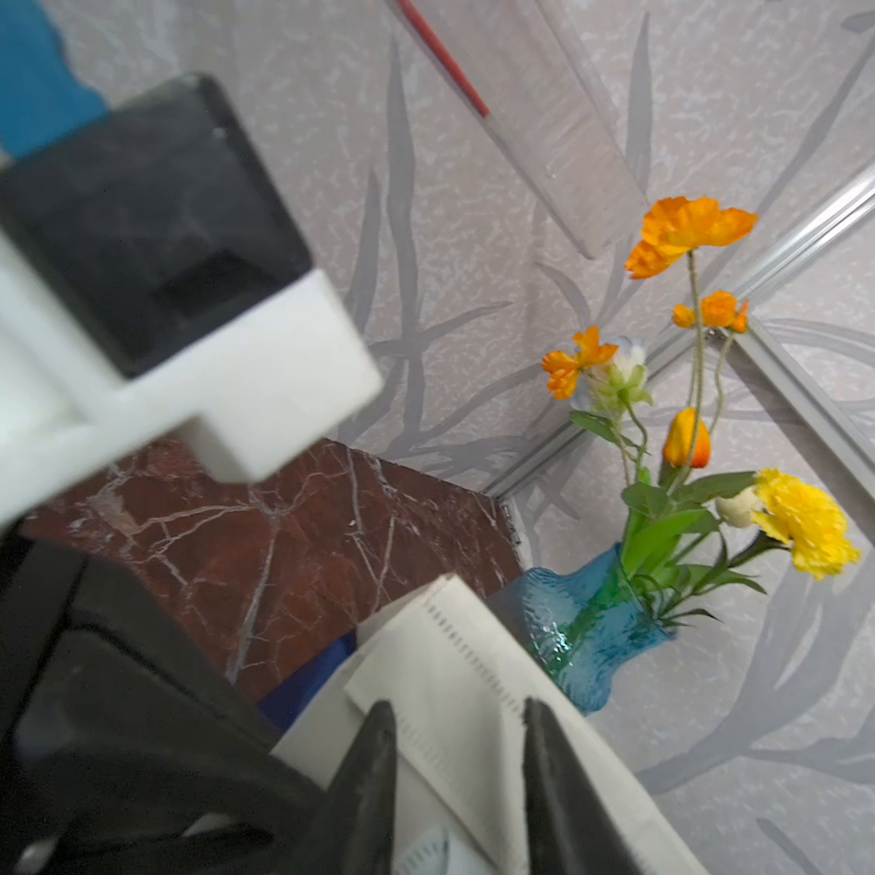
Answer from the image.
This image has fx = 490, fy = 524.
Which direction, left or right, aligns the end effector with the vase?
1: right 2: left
1
